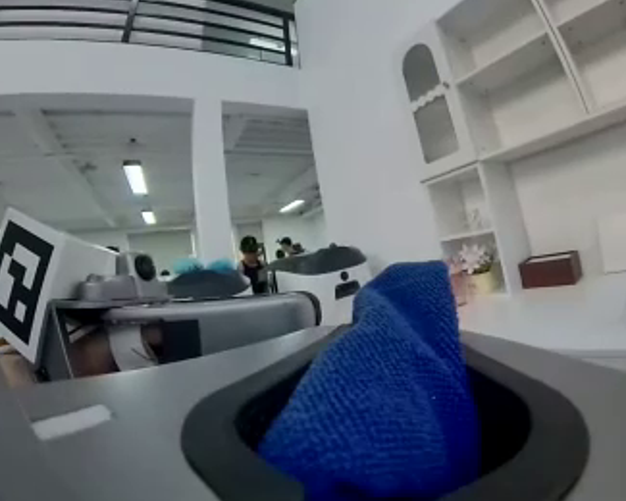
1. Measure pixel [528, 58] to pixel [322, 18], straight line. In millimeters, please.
Approximately 2067mm.
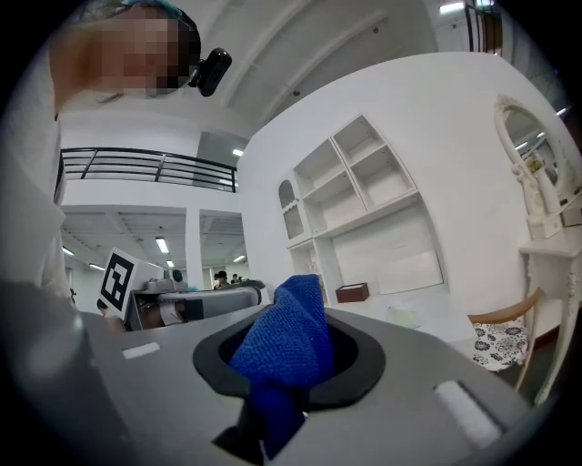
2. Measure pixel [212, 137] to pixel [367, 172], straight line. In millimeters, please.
Approximately 4380mm.
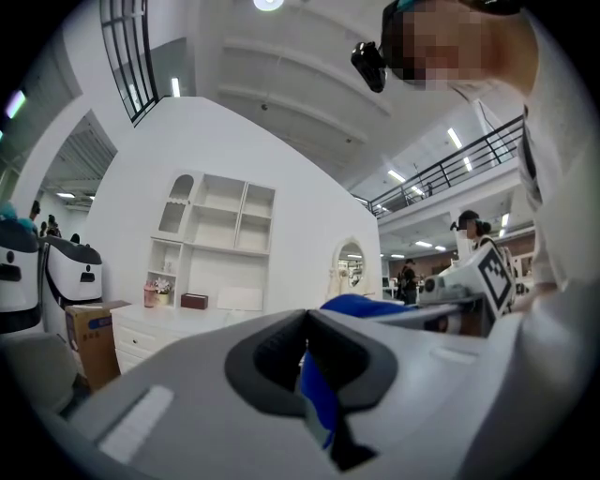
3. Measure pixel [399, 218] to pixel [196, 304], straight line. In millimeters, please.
Approximately 4889mm.
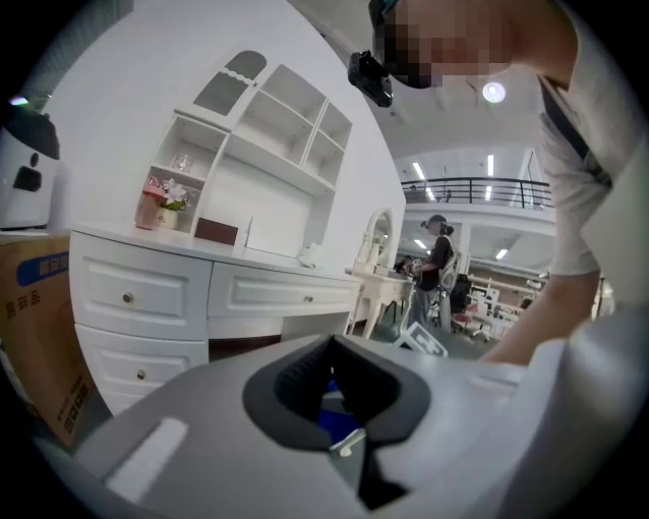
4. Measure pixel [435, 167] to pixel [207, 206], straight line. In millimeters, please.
Approximately 6093mm.
